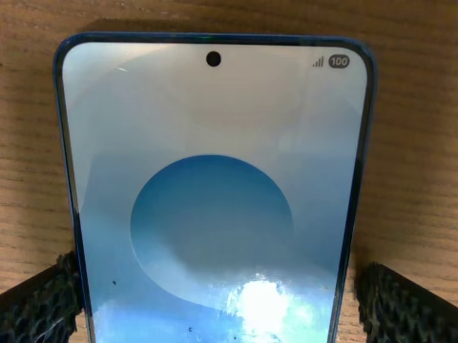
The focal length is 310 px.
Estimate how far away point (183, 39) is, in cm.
7.0
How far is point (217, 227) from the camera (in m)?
0.08
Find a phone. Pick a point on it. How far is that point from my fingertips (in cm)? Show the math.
Where the fingertips would meet: at (220, 281), depth ≈ 9.5 cm
Phone: at (215, 120), depth ≈ 7.4 cm
Forward = object depth - fingertip depth = 7.4 - 9.5 = -2.1 cm
Right of the fingertips ≈ -0.1 cm
Down from the fingertips ≈ -4.6 cm
Straight-line distance = √(forward² + right² + down²) = √((-2.1)² + (-0.1)² + (-4.6)²) = 5.1 cm
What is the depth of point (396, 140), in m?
0.09
